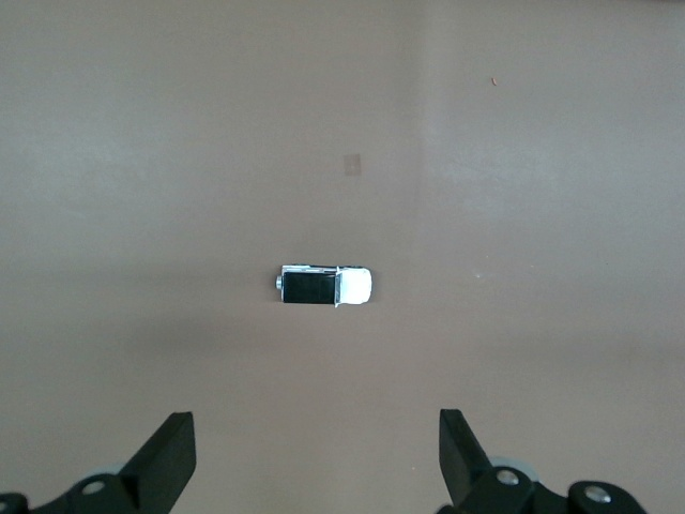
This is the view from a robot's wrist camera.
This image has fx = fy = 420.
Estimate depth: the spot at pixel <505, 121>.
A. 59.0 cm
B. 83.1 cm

A. 59.0 cm

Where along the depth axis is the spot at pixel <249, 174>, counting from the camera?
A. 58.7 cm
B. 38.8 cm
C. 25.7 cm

A. 58.7 cm

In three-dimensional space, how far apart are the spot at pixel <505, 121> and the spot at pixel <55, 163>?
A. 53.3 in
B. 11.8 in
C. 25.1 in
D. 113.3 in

C. 25.1 in

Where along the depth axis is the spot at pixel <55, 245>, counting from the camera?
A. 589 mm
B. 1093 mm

A. 589 mm

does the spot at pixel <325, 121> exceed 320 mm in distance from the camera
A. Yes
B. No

A. Yes

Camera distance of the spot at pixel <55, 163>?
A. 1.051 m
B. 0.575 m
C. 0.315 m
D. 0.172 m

B. 0.575 m

